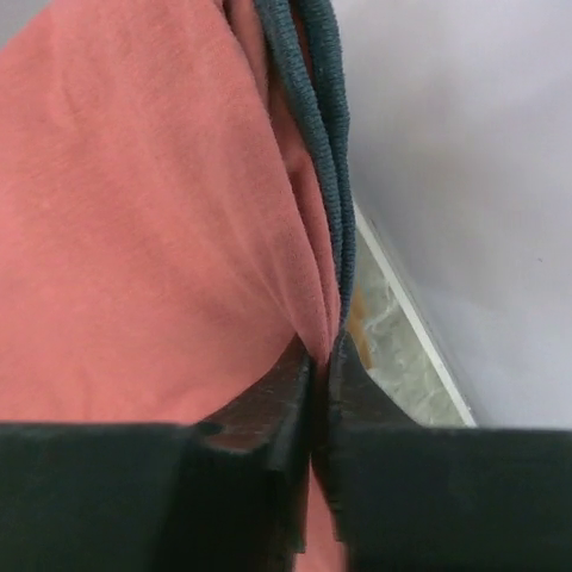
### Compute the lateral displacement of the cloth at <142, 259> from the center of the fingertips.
6.9 centimeters to the left

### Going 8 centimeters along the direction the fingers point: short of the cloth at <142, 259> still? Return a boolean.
False

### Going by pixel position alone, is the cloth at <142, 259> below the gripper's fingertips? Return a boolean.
False

